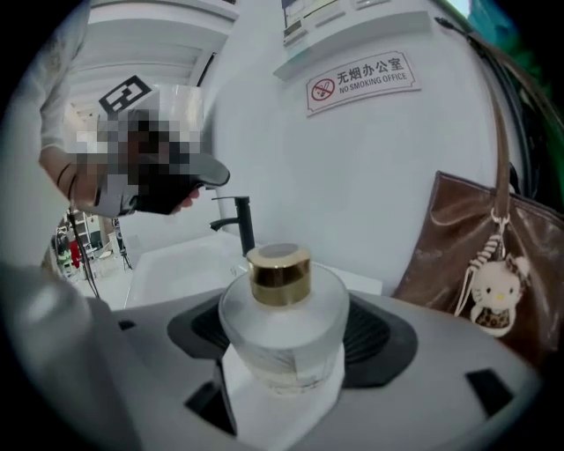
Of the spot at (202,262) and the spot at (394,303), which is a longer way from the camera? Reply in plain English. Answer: That would be the spot at (202,262).
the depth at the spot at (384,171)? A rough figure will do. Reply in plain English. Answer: Roughly 194 millimeters.
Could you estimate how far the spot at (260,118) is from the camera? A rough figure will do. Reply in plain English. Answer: 385 millimeters.
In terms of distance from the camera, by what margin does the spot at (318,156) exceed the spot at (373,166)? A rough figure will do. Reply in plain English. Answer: Roughly 74 millimeters.
